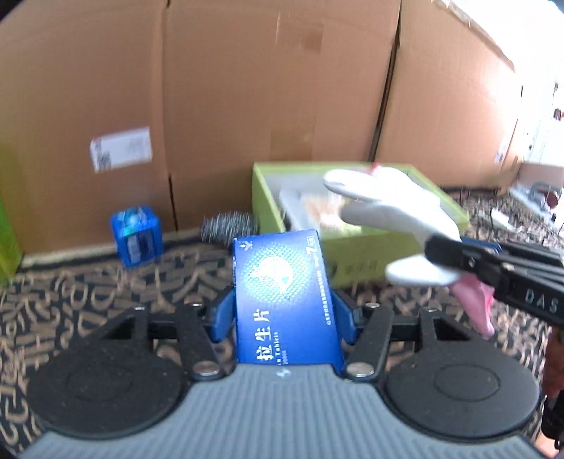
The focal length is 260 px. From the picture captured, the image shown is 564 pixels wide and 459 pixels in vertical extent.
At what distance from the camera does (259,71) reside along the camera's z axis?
28.7 centimetres

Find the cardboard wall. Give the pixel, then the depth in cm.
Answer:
(247,106), 31.0 cm

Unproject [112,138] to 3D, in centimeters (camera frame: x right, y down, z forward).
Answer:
(-20.9, -11.2, 25.8)

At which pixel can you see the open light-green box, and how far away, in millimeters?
[370, 258], 285 millimeters

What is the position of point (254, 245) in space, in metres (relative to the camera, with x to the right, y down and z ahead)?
(-0.018, 0.009, 0.157)

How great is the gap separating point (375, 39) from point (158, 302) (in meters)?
0.472

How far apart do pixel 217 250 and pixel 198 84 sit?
0.713ft

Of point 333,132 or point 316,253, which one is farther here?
point 333,132

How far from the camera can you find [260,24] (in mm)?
248

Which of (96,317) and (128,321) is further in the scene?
(96,317)

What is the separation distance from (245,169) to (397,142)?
0.954ft

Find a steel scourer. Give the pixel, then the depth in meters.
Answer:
(229, 226), 0.339 meters

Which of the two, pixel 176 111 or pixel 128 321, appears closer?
pixel 128 321

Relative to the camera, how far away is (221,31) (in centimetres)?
23.7

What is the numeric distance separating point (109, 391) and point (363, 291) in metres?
0.303

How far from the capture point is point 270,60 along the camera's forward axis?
0.282 meters

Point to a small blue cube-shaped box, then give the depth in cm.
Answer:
(136,240), 28.5 cm

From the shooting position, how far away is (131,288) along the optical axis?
0.885ft

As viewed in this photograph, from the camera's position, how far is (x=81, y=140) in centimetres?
23.8

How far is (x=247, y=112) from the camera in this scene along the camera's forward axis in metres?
0.315

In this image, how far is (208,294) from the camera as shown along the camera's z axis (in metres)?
0.283

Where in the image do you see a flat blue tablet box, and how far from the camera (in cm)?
(286, 300), 13.9 cm
